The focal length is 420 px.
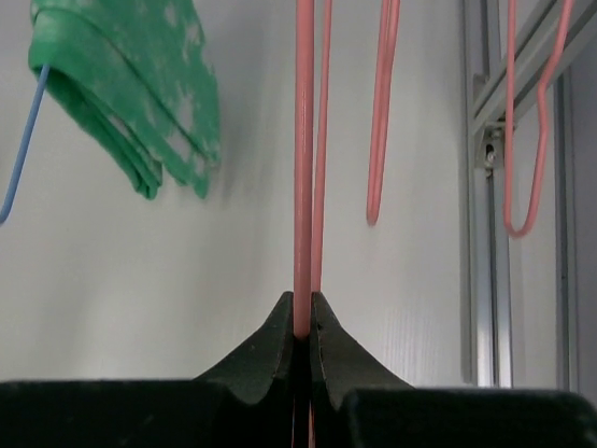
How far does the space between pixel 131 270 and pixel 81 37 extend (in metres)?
0.317

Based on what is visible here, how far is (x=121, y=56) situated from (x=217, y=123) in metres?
0.208

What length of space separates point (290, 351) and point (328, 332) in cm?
1.3

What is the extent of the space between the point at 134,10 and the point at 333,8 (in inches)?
14.01

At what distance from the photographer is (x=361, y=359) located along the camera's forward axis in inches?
3.39

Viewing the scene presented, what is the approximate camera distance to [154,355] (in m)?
0.496

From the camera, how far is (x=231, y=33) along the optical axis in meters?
0.596

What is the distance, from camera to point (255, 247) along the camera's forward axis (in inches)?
20.46

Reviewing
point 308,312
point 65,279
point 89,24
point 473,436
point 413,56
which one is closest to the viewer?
point 473,436

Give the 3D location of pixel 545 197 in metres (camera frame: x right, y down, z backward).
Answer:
(0.303, -0.032, -0.503)

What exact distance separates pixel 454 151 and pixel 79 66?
426 millimetres

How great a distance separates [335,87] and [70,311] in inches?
17.25

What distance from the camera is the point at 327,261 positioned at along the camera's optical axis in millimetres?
509

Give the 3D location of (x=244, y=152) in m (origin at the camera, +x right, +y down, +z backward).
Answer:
(-0.069, -0.092, -0.551)

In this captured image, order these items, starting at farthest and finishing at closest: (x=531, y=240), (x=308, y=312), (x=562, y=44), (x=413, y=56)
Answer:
(x=413, y=56) → (x=531, y=240) → (x=562, y=44) → (x=308, y=312)

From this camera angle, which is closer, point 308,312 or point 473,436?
point 473,436

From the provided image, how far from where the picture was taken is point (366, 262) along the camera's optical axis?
505mm

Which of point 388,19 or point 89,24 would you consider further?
point 388,19

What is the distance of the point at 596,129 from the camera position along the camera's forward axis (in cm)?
49.6

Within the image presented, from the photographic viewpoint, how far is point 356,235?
51.4cm

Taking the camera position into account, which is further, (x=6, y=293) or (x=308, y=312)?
(x=6, y=293)

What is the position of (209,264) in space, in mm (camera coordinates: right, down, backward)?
(-109, 50, -518)

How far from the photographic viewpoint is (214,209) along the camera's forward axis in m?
0.535
